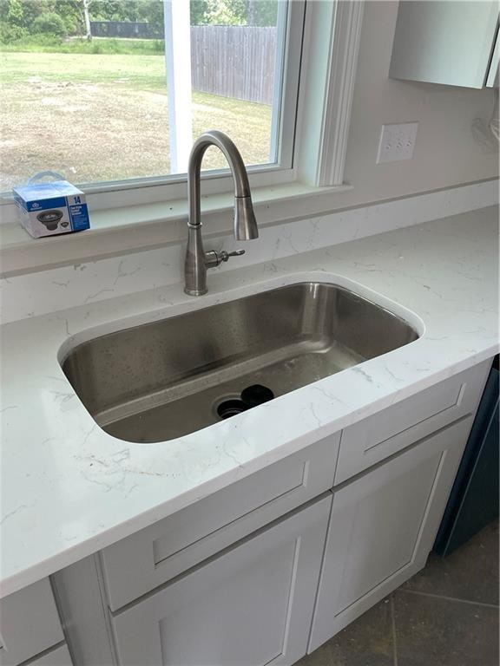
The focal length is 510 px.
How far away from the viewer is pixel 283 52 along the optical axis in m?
1.27

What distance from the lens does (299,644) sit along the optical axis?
3.93 feet

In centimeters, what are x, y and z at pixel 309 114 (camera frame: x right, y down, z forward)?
(15, -57, 133)

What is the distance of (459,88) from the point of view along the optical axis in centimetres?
156

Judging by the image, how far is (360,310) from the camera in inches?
49.2

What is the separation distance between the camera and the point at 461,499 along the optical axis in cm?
137

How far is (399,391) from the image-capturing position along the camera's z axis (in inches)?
34.8

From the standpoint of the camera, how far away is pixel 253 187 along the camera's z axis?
134 cm

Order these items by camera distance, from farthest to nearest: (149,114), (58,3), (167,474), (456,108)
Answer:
(456,108) > (149,114) > (58,3) > (167,474)

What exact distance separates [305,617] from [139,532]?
0.64 metres

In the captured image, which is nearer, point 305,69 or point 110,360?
point 110,360

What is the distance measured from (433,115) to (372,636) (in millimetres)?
1502

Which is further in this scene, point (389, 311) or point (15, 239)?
point (389, 311)

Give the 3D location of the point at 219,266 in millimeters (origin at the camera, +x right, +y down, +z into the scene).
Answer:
(-76, -163, 1267)

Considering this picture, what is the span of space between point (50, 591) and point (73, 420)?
241mm

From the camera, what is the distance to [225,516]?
80cm

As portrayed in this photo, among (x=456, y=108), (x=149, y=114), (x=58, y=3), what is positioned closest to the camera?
(x=58, y=3)

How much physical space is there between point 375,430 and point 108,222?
69cm

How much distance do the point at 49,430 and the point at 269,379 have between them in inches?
23.7

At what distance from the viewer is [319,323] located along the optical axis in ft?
4.43

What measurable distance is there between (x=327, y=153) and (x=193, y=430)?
79 centimetres

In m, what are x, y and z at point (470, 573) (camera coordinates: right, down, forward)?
(0.67, 0.74, 1.58)

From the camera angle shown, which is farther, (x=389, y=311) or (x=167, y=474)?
(x=389, y=311)
